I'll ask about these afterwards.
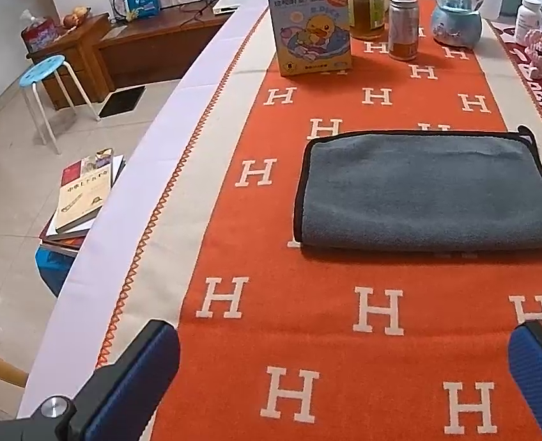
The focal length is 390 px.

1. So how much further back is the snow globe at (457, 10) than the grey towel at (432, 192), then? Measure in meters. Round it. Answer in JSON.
{"answer_m": 0.18}
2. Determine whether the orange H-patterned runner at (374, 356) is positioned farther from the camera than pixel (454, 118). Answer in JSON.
{"answer": false}
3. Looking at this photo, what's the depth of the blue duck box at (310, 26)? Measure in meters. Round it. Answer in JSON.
{"answer_m": 0.57}
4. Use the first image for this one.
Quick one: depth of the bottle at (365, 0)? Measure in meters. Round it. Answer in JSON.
{"answer_m": 0.63}
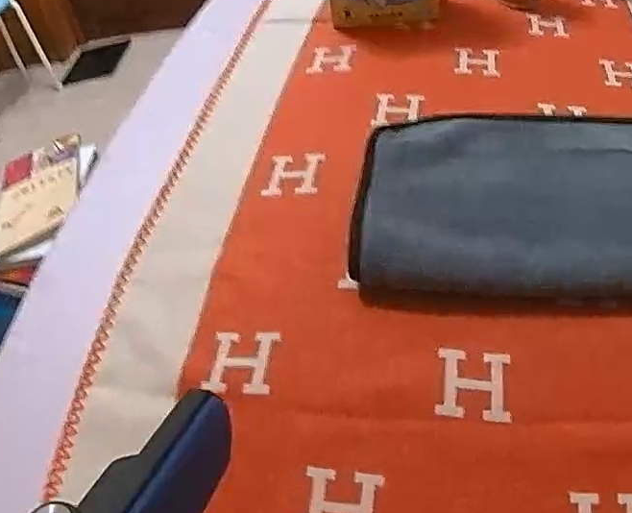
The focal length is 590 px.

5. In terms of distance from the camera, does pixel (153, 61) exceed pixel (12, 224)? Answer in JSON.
{"answer": true}
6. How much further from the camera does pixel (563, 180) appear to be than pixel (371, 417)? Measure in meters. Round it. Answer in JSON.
{"answer_m": 0.07}
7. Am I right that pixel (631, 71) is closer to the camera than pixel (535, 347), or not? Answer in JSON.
{"answer": false}
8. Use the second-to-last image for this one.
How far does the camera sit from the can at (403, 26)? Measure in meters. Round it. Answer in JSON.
{"answer_m": 0.58}
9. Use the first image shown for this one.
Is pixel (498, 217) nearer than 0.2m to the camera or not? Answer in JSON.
{"answer": false}
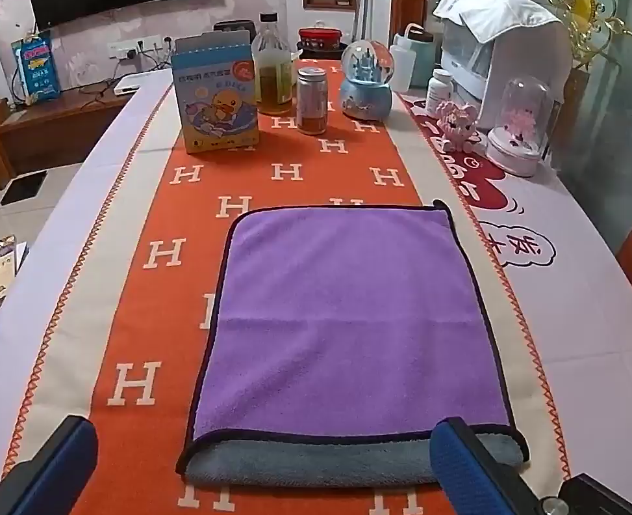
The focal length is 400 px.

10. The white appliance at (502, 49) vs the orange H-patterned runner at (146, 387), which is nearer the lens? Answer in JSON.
{"answer": "orange H-patterned runner"}
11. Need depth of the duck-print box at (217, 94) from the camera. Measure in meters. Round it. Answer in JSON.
{"answer_m": 0.57}
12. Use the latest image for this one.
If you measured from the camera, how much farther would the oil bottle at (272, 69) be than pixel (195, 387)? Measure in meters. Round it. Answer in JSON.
{"answer_m": 0.35}
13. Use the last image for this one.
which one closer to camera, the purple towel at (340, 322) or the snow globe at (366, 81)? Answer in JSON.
{"answer": "purple towel"}
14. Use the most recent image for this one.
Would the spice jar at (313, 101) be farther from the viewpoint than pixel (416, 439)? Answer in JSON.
{"answer": true}
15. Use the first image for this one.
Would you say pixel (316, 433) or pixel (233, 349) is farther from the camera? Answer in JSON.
{"answer": "pixel (233, 349)"}
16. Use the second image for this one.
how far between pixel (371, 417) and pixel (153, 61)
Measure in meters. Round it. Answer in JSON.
{"answer_m": 2.15}
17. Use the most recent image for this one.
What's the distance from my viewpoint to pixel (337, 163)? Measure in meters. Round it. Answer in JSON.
{"answer_m": 0.62}
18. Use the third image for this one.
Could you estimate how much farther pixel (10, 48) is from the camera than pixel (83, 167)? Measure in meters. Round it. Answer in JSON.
{"answer_m": 1.12}
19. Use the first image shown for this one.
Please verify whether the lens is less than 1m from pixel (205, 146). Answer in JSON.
{"answer": true}
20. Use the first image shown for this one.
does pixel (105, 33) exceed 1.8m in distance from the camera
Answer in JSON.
{"answer": true}
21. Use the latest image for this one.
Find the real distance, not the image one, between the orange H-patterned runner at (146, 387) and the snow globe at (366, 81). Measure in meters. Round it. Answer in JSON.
{"answer_m": 0.63}
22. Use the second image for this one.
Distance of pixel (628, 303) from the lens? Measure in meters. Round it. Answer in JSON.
{"answer_m": 0.36}
